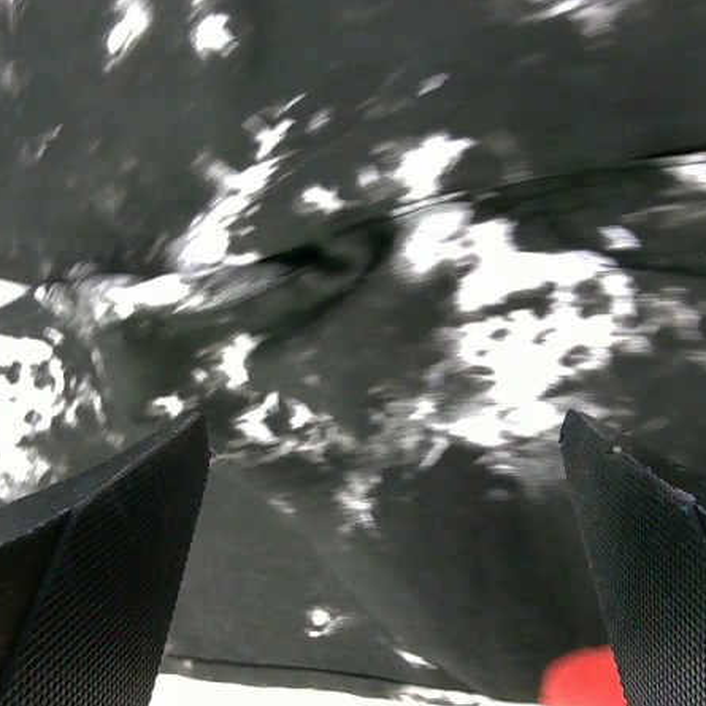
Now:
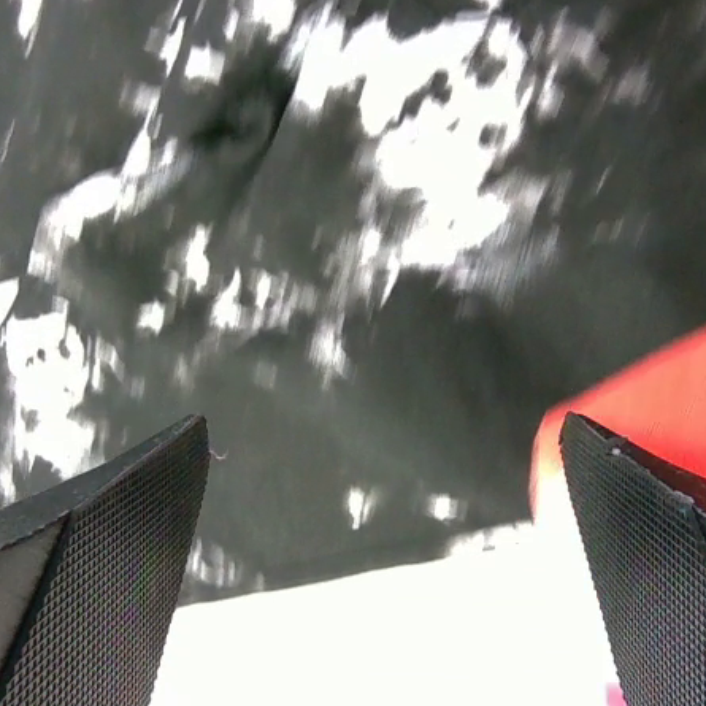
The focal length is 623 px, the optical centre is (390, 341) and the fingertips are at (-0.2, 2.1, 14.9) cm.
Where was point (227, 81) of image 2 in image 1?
[338, 217]
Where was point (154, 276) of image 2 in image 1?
[184, 361]
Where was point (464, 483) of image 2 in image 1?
[444, 655]
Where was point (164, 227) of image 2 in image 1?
[212, 325]
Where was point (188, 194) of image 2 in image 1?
[256, 308]
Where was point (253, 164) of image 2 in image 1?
[333, 298]
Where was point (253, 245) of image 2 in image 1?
[306, 374]
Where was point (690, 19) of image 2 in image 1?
out of view
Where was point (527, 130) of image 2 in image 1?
[608, 364]
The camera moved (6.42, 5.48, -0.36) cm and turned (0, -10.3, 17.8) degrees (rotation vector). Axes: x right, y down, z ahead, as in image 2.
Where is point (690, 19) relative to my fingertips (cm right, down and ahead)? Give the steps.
In image 1: out of view, so can't triangulate
Estimated depth ≈ 18.7 cm
Right of the camera ≈ 9.2 cm
Down from the camera ≈ -9.8 cm
Offset = (right, down, depth) - fingertips = (9.2, -9.8, 18.7) - (-0.2, 2.1, 14.9) = (9.4, -11.9, 3.8) cm
Is that point where the fingertips would close? no
